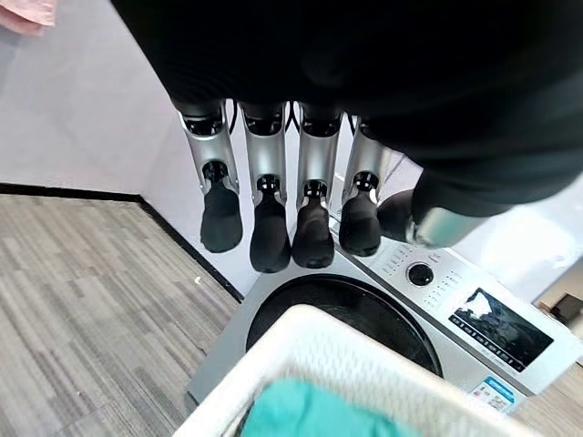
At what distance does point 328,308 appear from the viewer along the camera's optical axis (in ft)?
2.046

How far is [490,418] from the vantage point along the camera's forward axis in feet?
0.965

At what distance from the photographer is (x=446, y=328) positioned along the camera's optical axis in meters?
0.541

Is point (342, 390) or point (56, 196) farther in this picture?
point (56, 196)

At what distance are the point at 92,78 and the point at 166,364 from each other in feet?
3.461

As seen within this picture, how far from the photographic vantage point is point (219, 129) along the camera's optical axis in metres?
0.114

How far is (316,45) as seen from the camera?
0.162ft

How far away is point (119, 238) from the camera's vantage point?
1.187m

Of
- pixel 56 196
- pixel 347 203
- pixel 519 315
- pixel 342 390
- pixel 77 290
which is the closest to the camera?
pixel 347 203

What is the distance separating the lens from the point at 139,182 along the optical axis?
57.90 inches

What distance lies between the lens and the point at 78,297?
87.4 centimetres

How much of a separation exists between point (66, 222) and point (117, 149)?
1.303ft

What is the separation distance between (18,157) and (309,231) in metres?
1.392

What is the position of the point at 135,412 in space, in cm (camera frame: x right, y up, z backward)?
(-39.8, -43.8, -70.3)

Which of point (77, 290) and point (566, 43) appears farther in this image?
point (77, 290)

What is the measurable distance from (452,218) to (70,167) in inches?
59.15

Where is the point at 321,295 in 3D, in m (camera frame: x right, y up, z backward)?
(0.054, -0.133, -0.628)

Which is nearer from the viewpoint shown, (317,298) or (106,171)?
(317,298)

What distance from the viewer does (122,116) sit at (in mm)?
1209

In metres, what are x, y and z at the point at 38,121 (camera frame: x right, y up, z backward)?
(-0.918, 0.409, -1.005)

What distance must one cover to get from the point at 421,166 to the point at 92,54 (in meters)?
1.351

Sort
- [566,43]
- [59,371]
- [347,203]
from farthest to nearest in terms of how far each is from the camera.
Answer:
[59,371]
[347,203]
[566,43]

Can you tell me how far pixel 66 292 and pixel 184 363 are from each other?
416 millimetres
